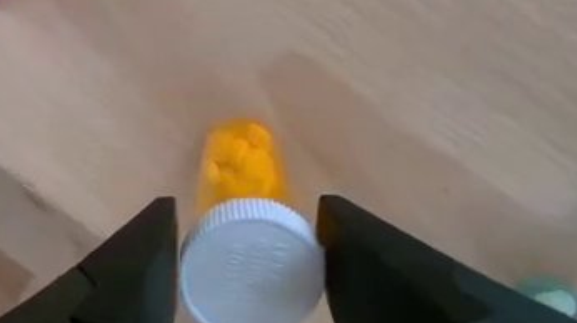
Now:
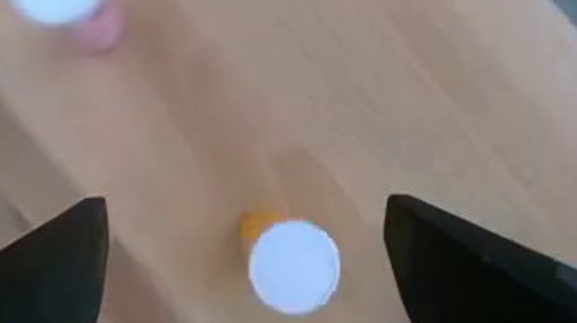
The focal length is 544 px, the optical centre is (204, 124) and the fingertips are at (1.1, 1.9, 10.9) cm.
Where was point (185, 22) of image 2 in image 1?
out of view
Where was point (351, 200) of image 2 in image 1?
[373, 107]
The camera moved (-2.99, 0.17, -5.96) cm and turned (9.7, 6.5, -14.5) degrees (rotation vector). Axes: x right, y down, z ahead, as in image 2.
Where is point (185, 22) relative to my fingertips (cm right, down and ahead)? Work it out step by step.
Match in image 1: out of view, so can't triangulate
Depth: about 21.7 cm
Right of the camera = (x - centre x) * depth / focal length = (185 - 204) * 21.7 / 544 = -0.8 cm
Down from the camera = (y - centre y) * depth / focal length = (22 - 124) * 21.7 / 544 = -4.1 cm
Offset = (right, down, depth) - fingertips = (-0.8, -4.1, 21.7) - (1.1, 1.9, 10.9) = (-1.9, -6.0, 10.8) cm
Between the fingers? no
